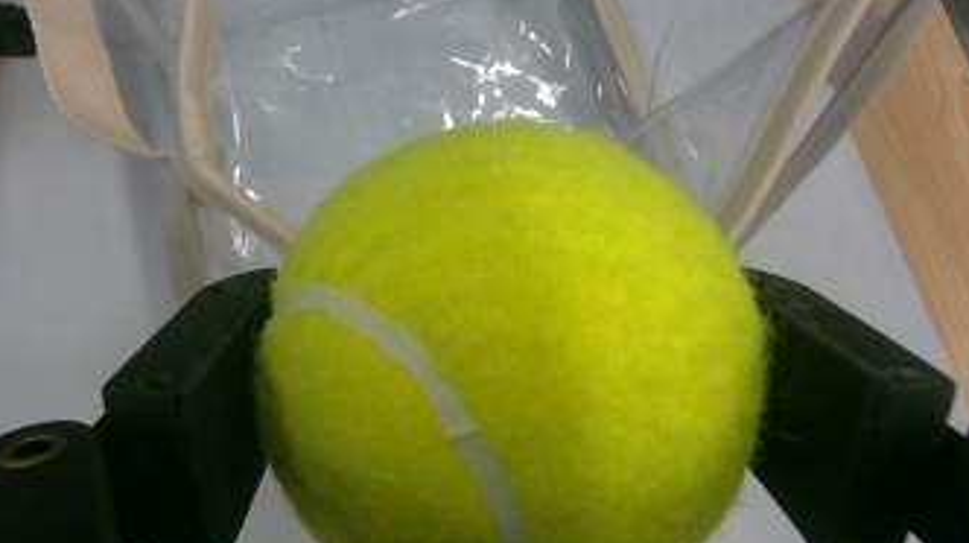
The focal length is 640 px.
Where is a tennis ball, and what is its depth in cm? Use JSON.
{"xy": [509, 386], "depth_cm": 6.9}
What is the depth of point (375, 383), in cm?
7.3
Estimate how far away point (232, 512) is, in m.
0.08
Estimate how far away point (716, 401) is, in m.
0.08
